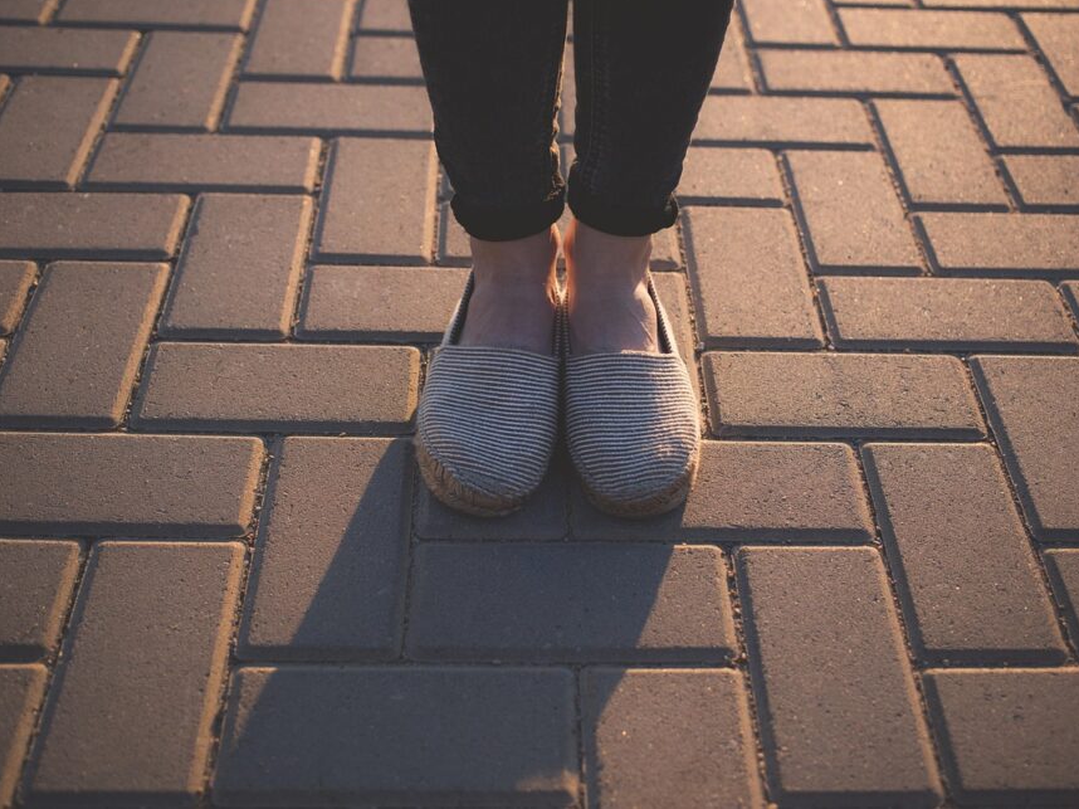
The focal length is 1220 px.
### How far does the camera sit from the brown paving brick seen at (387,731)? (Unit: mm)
707

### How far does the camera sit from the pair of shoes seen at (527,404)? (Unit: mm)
802

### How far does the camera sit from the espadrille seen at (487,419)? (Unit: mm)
794

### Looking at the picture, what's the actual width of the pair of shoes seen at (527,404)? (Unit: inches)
7.2

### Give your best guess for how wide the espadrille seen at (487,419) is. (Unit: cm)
8.9

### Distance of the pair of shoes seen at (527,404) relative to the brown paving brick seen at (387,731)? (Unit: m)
0.223

